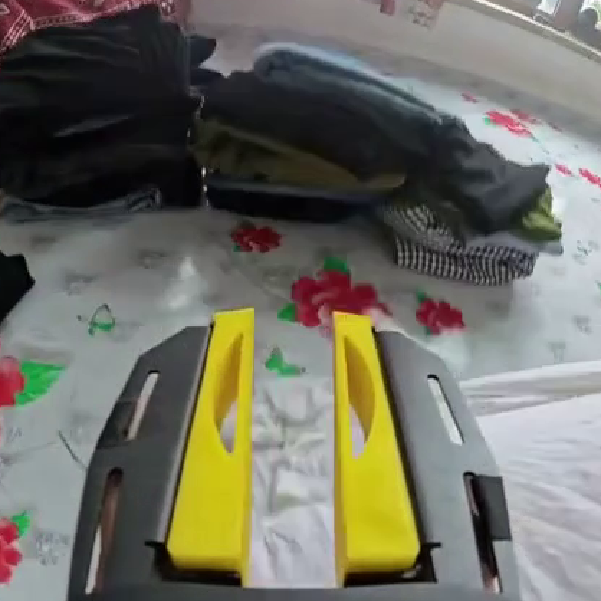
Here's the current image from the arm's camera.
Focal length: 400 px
Looking at the spot at pixel (135, 446) and the spot at pixel (52, 167), the camera sits closer to the spot at pixel (135, 446).
The range from the camera to the spot at pixel (421, 72) is 141.4 centimeters.
As for the spot at pixel (394, 447) and the spot at pixel (36, 332), the farther away is the spot at pixel (36, 332).
Measured from the camera, the spot at pixel (518, 269) is 62.0 centimeters away.
The distance from the camera to the spot at pixel (409, 220) is 58.1 centimeters.
